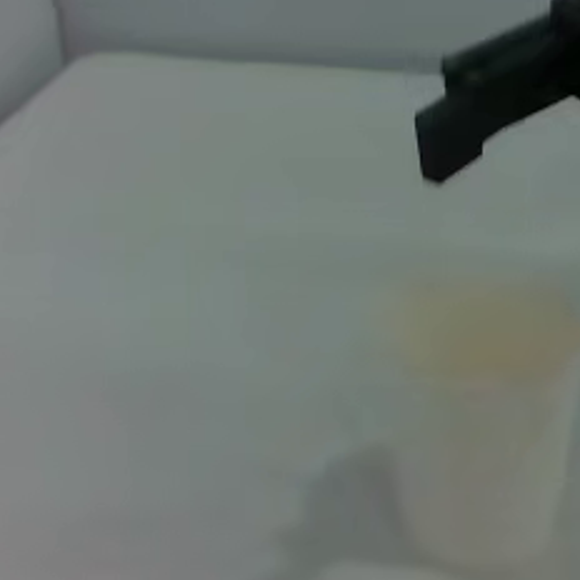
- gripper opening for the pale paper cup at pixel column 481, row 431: 55 mm.
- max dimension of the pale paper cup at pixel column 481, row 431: 96 mm.
